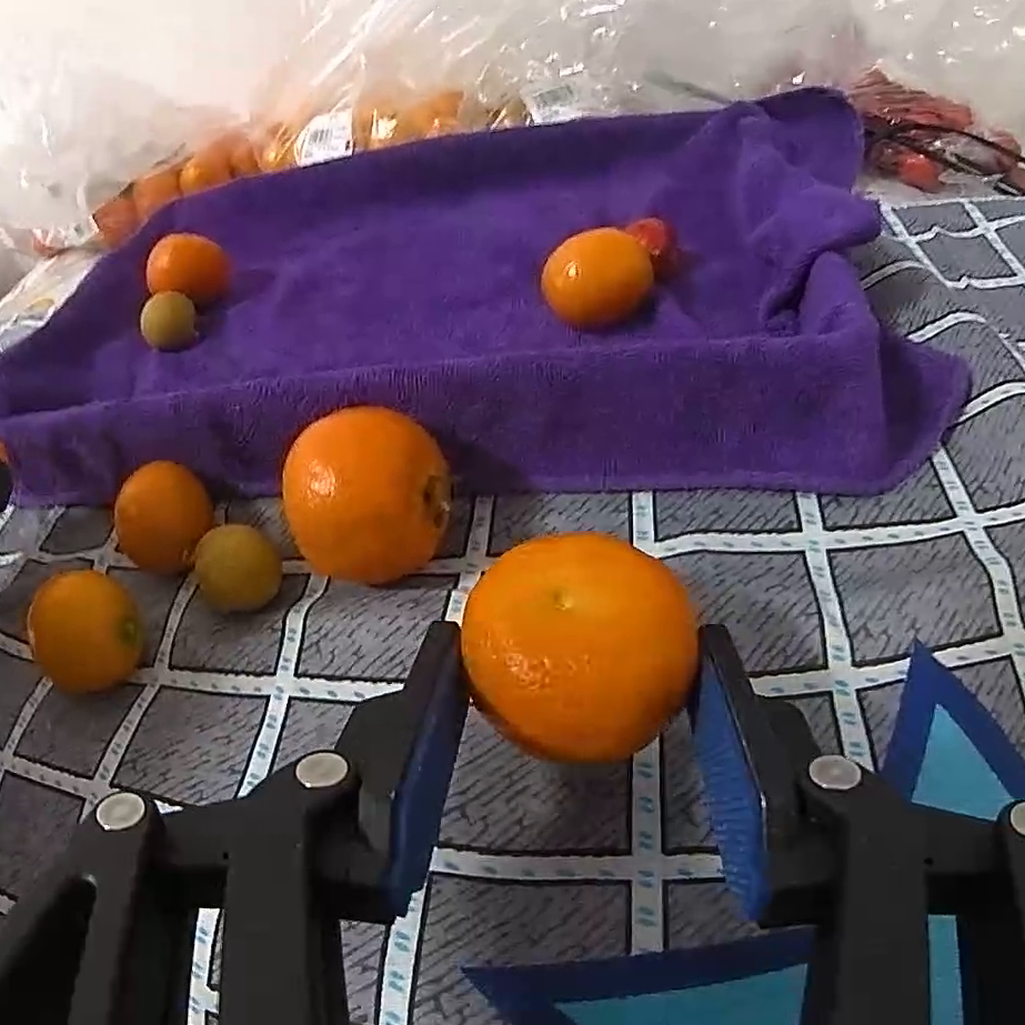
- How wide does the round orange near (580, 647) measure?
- 37 mm, roughly.
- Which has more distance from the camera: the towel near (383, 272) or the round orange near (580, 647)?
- The towel, by depth.
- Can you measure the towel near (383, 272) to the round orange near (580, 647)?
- About 229 mm apart.
